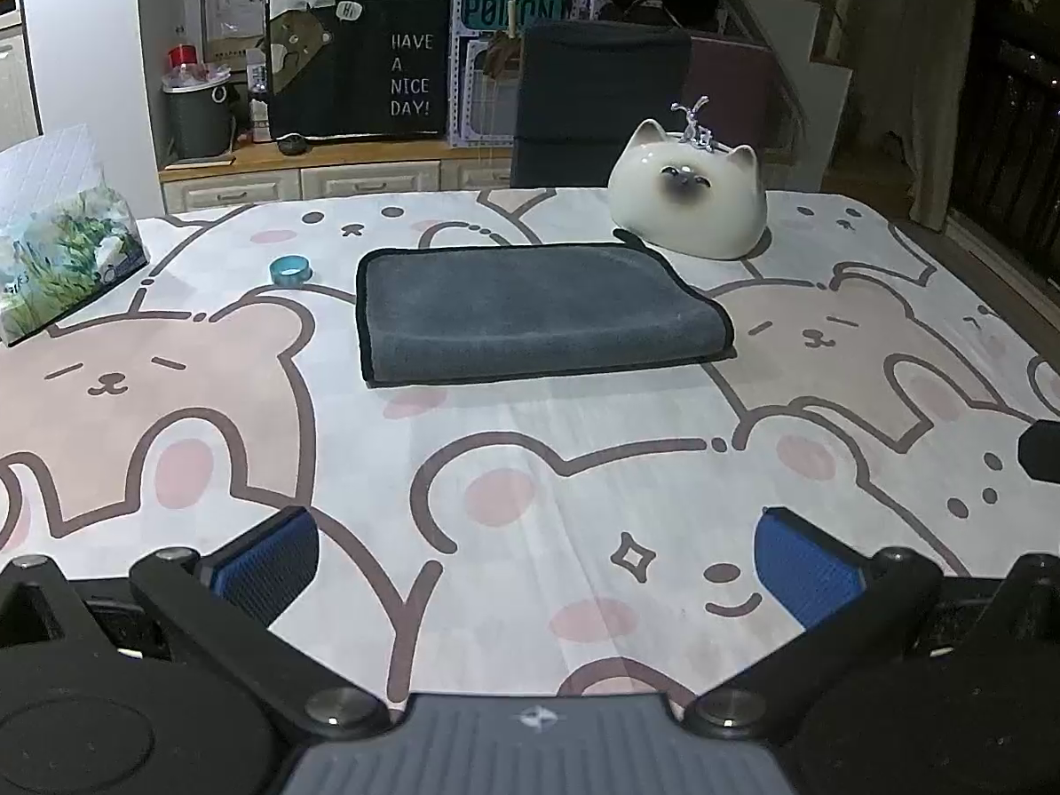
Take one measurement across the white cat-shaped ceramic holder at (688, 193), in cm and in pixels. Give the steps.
True span ~ 16.6 cm
Opposite edges: (627, 144), (766, 216)
Span in the image = sqrt((766 - 627)**2 + (216 - 144)**2) = 157 px
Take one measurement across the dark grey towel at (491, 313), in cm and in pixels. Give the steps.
True span ~ 29.5 cm
Opposite edges: (358, 318), (719, 307)
Span in the image = sqrt((719 - 358)**2 + (318 - 307)**2) = 361 px
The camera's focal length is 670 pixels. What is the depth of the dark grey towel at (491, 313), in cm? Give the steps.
Distance = focal length * true span / span in the image = 670 * 29.5 / 361 = 54.8 cm
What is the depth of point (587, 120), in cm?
134.9
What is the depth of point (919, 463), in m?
0.457
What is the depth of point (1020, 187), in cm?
234.0
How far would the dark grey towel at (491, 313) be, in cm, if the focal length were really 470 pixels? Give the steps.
Distance = focal length * true span / span in the image = 470 * 29.5 / 361 = 38.4 cm
